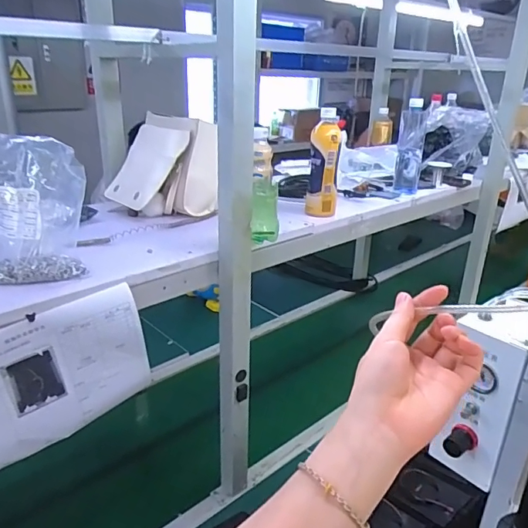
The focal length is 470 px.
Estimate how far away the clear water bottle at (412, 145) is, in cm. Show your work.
Edge pixels: (416, 97), (404, 193)
True size: about 24.4 cm
Size in pixels = sqrt((416 - 404)^2 + (193 - 97)^2) = 97 px
Depth = focal length * true size / size in pixels = 470 * 24.4 / 97 = 118.2 cm
